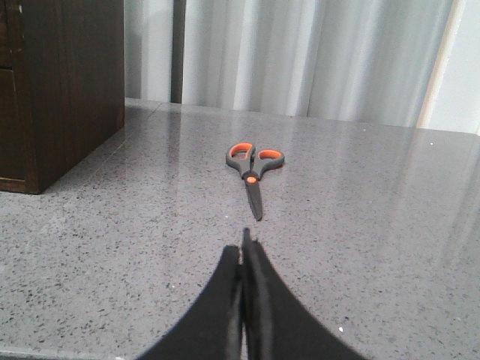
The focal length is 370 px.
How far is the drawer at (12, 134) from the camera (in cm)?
33.9
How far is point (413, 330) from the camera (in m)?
0.24
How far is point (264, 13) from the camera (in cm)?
71.4
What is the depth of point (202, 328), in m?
0.07
